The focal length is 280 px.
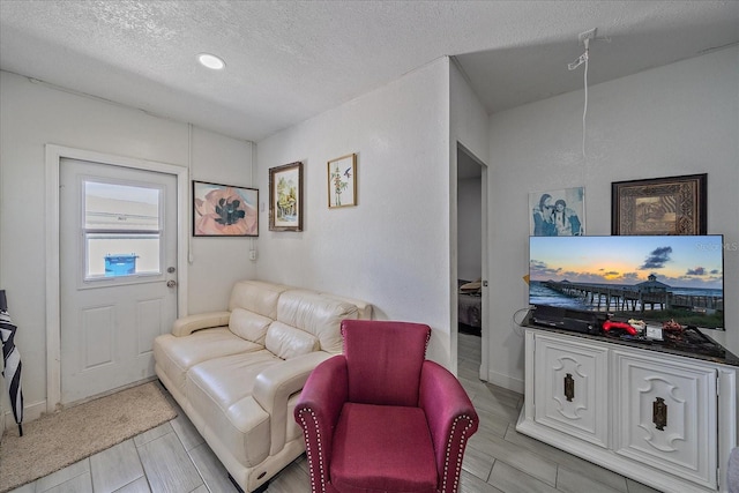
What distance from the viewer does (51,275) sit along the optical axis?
2168 millimetres

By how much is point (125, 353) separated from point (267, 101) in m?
2.66

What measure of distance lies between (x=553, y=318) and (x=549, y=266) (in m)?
0.37

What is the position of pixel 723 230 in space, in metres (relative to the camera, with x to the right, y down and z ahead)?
(2.21, -0.10, 1.72)

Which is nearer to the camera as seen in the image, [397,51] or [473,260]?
[397,51]

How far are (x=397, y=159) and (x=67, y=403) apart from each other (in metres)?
3.30

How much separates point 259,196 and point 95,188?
146 cm

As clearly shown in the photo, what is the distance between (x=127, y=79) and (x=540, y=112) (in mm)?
3331

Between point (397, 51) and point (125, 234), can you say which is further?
point (125, 234)

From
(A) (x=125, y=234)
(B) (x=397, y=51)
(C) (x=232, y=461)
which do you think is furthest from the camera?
(A) (x=125, y=234)

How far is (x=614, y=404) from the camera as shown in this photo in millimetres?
1699

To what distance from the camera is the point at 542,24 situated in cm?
155

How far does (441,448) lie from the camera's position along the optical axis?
3.84 ft

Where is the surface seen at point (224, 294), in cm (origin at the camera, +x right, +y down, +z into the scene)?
(-169, 56, 320)

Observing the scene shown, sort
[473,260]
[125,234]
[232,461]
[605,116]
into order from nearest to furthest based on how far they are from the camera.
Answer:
[232,461], [605,116], [125,234], [473,260]

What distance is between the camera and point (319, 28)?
158 centimetres

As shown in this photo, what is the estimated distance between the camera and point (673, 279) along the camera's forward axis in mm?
1662

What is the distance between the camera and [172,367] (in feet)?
7.20

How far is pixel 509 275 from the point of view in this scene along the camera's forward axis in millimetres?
2557

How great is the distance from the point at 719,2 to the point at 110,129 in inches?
166

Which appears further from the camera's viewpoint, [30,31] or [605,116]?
[605,116]

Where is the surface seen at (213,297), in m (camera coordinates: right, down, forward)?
(-1.77, 0.57, 3.11)

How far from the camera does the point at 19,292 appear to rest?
2.05 metres
